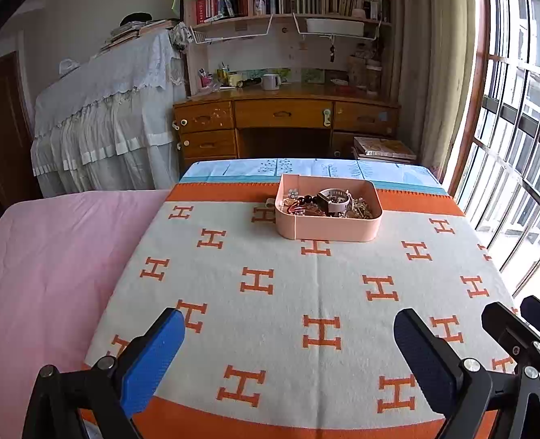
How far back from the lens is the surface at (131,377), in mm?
60 millimetres.

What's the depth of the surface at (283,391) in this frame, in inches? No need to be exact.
9 inches.

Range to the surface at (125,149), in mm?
1252 millimetres.

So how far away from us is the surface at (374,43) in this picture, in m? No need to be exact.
1.17 metres.

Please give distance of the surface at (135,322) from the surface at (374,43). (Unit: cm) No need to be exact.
174 centimetres.

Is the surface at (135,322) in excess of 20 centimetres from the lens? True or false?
True.

